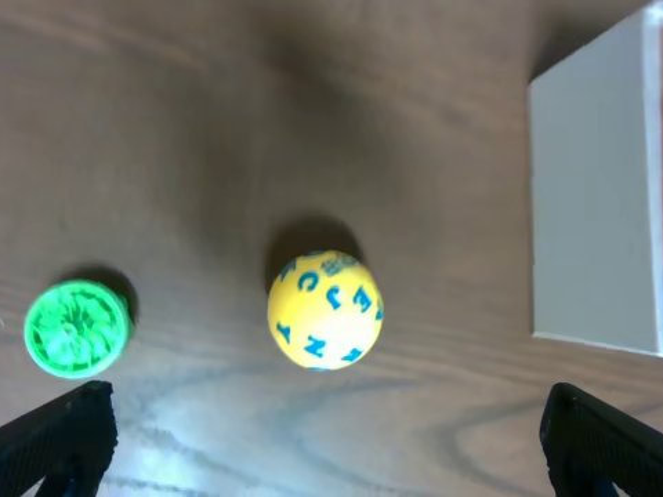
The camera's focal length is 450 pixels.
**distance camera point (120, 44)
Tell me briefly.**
It's roughly 277 millimeters from the lens.

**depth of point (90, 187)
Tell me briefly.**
It's 267 millimeters away.

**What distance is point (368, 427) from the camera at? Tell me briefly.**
292 millimeters or so.

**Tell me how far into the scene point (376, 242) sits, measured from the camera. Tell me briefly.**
About 303 millimeters.

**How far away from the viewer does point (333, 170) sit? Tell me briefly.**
Looks like 300 millimeters.

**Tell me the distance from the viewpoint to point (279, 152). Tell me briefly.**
293 millimeters, roughly.

